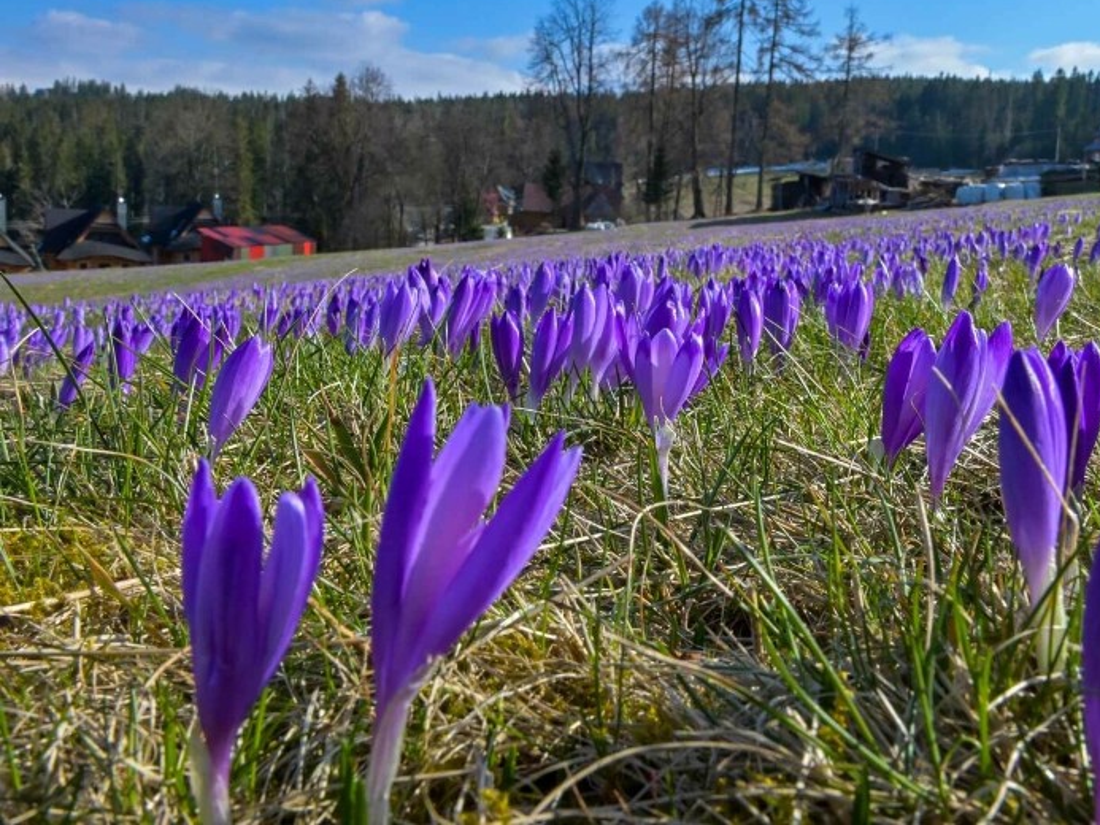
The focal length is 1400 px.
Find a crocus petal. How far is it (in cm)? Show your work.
Pixel: (400, 532)
Edges: (378, 703), (429, 379)
Size in the image = √((429 − 378)² + (703 − 379)²) = 328 px
Actual size ≈ 4.8 cm
Distance = focal length × actual size ÷ size in the image = 1400 × 4.8 ÷ 328 = 20.5 cm
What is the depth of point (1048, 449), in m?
0.206
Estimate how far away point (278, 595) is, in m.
0.203
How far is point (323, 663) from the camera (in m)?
0.208
